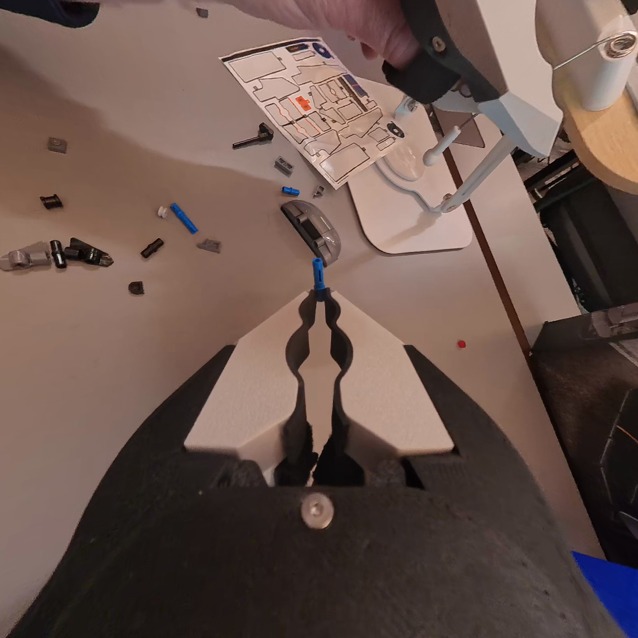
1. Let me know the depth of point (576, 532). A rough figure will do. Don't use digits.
twenty-nine centimetres
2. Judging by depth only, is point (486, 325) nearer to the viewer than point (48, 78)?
no
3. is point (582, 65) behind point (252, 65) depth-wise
no
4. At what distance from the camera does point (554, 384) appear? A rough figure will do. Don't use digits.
thirty-one centimetres
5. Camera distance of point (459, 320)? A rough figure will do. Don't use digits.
thirty centimetres
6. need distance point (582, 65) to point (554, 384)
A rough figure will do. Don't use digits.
thirty centimetres
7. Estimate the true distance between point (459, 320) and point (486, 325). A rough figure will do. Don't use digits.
four centimetres
